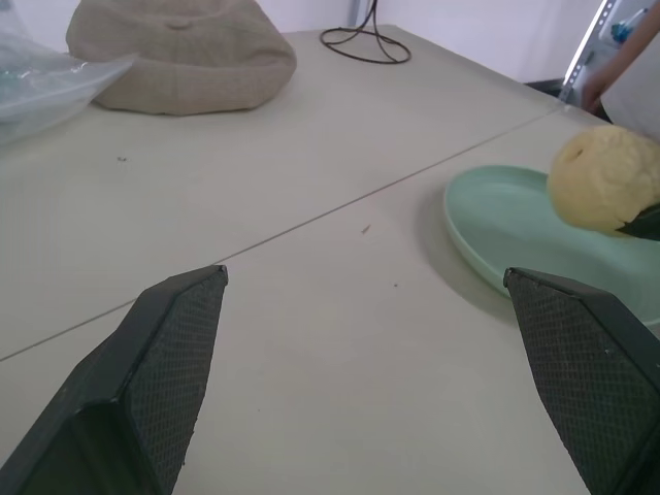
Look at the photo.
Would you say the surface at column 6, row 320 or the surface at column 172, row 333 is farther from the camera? surface at column 6, row 320
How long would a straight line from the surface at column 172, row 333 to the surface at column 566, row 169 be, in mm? 275
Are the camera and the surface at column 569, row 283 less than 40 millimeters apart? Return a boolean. False
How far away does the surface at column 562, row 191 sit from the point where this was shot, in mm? 266
